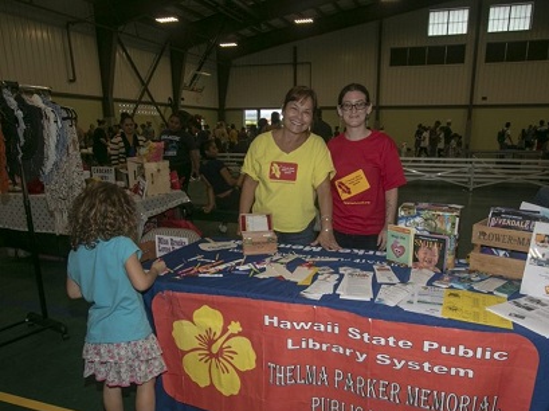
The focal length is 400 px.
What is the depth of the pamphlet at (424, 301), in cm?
163.6
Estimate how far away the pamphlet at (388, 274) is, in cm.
191.6
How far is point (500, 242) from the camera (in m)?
1.847
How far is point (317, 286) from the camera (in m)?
1.790
